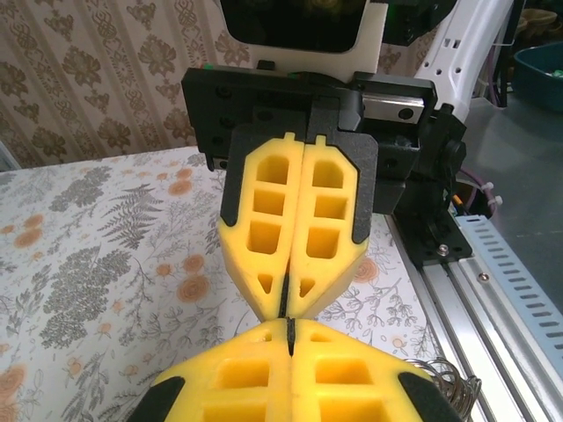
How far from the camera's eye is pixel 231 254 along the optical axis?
0.11 meters

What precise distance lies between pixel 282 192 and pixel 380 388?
0.07 m

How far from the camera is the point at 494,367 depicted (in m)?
0.31

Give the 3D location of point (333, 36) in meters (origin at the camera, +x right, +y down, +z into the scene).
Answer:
(0.017, -0.060, 0.118)

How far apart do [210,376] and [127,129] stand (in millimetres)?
738

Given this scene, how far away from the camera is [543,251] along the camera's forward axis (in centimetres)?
39.7

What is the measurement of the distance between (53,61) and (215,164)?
24.66 inches

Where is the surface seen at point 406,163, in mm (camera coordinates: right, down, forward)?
(55, -21, 153)

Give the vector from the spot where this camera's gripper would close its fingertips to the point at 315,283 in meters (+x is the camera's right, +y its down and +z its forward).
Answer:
(0.008, -0.012, 0.014)

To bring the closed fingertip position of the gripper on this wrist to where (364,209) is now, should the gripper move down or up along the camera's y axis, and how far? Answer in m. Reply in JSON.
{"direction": "up", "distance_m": 0.035}

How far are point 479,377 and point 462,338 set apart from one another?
1.50 inches

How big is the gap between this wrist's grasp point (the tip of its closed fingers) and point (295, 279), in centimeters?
1.9

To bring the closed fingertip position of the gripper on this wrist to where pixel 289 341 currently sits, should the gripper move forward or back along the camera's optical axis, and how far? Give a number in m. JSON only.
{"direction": "back", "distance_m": 0.017}

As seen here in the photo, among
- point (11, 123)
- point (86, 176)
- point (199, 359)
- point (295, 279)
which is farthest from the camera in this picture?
point (11, 123)

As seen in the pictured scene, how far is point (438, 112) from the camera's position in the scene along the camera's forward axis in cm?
35.2

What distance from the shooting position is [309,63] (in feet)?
0.45

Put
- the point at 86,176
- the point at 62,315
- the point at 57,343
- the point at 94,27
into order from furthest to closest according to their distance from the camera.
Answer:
the point at 86,176
the point at 94,27
the point at 62,315
the point at 57,343

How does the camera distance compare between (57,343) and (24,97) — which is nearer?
(57,343)

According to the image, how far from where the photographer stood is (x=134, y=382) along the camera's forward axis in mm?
336

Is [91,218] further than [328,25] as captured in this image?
Yes

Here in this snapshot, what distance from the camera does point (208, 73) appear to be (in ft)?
0.43

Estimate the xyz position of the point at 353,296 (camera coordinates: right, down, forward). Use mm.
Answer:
(76, 95, 381)

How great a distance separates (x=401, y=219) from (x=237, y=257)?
378mm

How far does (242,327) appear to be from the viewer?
36.8cm

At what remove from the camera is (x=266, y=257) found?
11.0cm

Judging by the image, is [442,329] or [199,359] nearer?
[199,359]

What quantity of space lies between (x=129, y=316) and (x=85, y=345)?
5.1 centimetres
